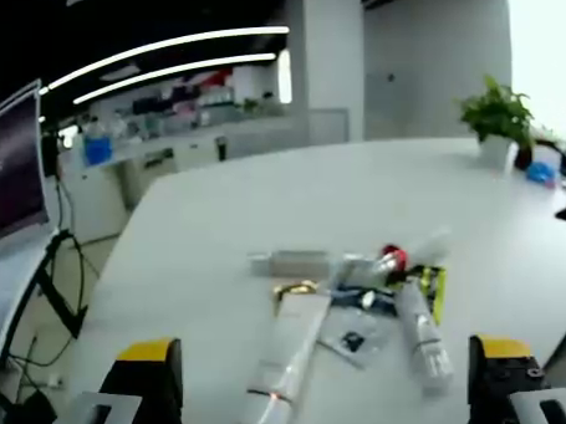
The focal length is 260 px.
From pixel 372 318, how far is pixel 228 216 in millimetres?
406

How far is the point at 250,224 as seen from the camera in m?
0.55

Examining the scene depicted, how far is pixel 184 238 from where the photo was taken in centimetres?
52.4

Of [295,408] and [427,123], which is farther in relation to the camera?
[427,123]

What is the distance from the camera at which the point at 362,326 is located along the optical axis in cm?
26.9

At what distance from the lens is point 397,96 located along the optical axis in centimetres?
285.4

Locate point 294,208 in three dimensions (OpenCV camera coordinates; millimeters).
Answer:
(25, -8, 593)

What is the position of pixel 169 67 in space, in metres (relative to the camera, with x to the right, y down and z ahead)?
(-2.424, -2.978, 4.531)

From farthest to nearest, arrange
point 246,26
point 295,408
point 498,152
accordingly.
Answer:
point 246,26, point 498,152, point 295,408

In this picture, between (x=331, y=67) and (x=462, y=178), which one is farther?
(x=331, y=67)

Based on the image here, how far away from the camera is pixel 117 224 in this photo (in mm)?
2270

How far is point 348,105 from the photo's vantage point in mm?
2782

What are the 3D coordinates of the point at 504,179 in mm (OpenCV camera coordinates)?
(747, -127, 665)

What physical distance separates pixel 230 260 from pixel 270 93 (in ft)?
18.40

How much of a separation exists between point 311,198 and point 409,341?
44.6cm

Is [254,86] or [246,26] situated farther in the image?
[254,86]

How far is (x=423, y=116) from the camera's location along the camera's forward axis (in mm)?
2600

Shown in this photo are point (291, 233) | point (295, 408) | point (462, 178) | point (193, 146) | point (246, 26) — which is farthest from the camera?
point (246, 26)

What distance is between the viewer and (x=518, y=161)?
29.89 inches

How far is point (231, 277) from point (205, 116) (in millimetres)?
4625

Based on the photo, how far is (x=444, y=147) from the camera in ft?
3.66

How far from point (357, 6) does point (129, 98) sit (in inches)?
175.30

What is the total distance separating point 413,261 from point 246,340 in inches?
9.99
